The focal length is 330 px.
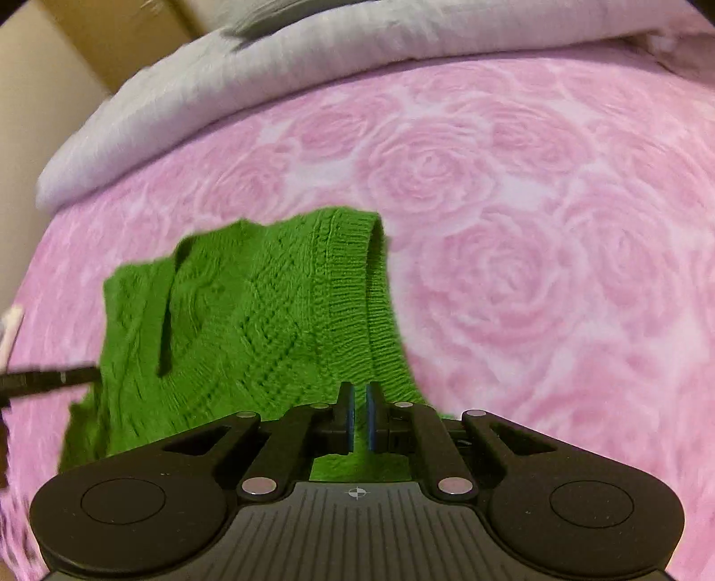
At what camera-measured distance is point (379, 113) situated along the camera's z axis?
1.027ft

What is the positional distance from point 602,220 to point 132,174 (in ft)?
2.395

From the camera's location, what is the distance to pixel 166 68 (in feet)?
1.764

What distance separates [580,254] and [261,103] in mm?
458

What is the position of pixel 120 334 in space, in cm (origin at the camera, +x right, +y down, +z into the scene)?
(-22.4, 3.0, 26.8)

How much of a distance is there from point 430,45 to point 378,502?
44.3cm

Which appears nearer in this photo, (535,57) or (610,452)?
(610,452)

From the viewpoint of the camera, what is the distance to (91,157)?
49.1cm

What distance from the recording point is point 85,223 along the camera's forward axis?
53.4cm

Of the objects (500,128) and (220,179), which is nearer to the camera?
(500,128)

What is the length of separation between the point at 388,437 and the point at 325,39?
1.470 feet

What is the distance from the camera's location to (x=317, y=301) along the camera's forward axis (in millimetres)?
181

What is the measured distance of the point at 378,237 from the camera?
0.208 meters

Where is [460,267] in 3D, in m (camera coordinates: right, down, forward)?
(0.072, -0.024, 0.205)

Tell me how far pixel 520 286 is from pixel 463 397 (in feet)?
0.252

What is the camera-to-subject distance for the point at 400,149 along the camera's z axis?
10.83 inches

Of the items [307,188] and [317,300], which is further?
[307,188]

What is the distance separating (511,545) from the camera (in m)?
0.038

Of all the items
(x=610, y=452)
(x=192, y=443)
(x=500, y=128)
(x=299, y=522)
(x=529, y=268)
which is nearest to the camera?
(x=299, y=522)

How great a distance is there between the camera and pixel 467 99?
0.281 metres

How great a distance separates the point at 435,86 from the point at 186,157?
0.375 meters

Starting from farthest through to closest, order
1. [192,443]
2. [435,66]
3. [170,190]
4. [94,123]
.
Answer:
[94,123]
[170,190]
[435,66]
[192,443]

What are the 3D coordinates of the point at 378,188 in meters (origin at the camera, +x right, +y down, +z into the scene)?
(0.024, -0.096, 0.262)
